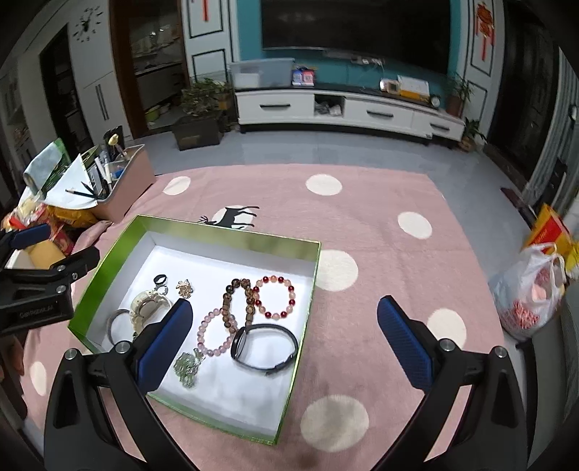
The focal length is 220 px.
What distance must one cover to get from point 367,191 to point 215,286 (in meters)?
0.332

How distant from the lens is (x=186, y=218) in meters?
0.385

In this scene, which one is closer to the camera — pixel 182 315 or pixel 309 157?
pixel 182 315

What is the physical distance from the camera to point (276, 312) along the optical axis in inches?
10.25

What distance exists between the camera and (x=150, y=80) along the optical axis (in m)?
2.048

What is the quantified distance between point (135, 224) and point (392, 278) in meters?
0.386

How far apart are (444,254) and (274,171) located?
1.226 feet

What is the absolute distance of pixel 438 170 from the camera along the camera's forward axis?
1.372 metres

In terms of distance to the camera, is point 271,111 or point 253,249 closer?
point 253,249

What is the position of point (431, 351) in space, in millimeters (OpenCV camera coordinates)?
(54, 43, 61)

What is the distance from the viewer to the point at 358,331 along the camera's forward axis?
240 millimetres

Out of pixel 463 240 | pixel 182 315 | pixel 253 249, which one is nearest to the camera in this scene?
pixel 182 315

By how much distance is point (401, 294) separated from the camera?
0.879 ft

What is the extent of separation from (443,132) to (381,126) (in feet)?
2.071

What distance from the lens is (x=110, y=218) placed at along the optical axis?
14.66 inches

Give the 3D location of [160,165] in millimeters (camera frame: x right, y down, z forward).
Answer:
(-971, -541, 1465)

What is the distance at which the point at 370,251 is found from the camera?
1.051 feet

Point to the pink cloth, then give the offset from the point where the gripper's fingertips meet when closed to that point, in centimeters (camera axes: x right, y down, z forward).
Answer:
[362,217], offset (13.0, -6.6, 24.1)

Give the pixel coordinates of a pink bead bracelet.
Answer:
[217, 350]

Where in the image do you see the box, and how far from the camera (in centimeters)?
(232, 232), 25.8 centimeters

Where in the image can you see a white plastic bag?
[532,294]
